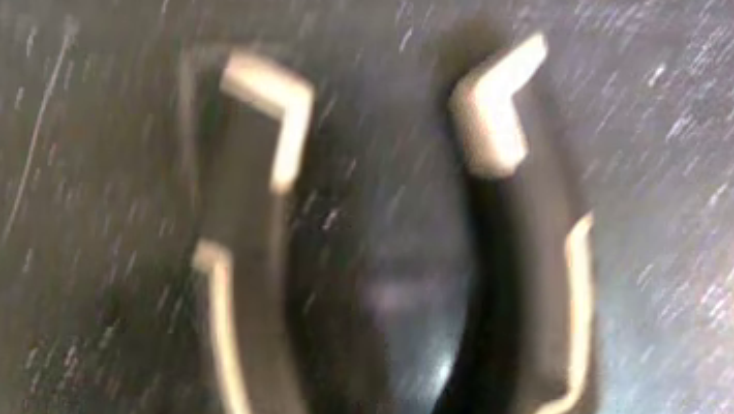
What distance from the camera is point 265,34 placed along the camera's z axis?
0.339 ft

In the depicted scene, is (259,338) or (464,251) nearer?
(259,338)

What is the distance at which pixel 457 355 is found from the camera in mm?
112

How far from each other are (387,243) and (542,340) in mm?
28

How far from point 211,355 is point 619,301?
7.0cm

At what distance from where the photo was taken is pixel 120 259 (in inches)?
4.01

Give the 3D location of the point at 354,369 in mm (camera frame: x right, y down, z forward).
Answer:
(-2, 27, 109)

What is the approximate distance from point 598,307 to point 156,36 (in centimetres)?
8.5

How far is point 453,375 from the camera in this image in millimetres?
112

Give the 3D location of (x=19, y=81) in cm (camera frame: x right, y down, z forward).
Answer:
(-5.2, -1.9, 9.8)

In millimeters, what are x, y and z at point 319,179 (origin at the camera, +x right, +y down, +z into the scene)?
(-8, -4, 106)

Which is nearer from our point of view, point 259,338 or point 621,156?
point 259,338

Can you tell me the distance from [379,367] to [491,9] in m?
0.060

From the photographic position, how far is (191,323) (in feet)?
0.342

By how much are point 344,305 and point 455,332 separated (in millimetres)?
19

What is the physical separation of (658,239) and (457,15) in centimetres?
5.1

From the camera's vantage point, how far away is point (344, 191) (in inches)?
4.21

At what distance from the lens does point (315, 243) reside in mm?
107

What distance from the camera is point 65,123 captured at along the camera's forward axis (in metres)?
0.099

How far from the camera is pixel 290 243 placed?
0.347 feet
